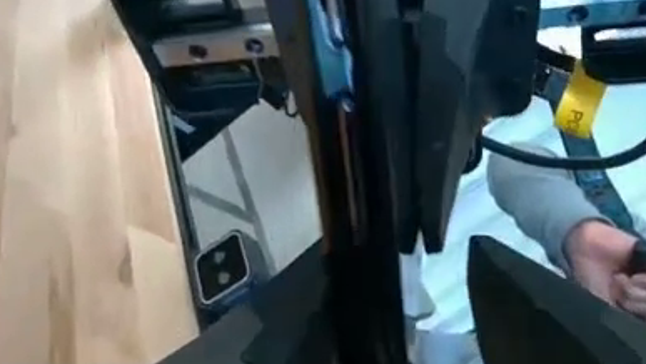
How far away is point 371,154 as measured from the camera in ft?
0.27

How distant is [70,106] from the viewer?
44.3cm

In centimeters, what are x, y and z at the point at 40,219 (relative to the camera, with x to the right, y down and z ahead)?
(-17.5, 2.3, 34.5)

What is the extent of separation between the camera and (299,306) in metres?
0.07

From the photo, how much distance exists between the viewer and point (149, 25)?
6.93 inches

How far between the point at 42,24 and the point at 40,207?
0.706 feet

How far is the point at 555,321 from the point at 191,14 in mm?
141

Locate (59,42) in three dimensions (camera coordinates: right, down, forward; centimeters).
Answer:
(-23.4, -12.4, 48.7)

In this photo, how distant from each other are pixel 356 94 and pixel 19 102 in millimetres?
388

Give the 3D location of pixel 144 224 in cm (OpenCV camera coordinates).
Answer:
(-13.8, 3.3, 43.0)

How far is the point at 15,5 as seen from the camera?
46.4 cm

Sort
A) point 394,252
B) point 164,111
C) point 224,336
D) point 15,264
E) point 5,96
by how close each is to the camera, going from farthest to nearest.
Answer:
1. point 164,111
2. point 5,96
3. point 15,264
4. point 394,252
5. point 224,336

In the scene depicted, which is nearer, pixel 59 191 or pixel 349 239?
pixel 349 239

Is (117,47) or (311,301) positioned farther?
(117,47)

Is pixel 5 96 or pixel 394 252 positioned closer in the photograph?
pixel 394 252

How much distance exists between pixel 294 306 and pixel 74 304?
29.5 centimetres

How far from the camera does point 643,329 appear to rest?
66mm

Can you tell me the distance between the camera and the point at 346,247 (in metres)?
0.08

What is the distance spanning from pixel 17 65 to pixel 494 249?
42.8cm

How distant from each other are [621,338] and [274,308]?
0.04 metres

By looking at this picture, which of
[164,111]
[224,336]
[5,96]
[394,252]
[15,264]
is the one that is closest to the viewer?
[224,336]

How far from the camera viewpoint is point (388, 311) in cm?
8.6

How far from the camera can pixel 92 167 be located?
419 mm
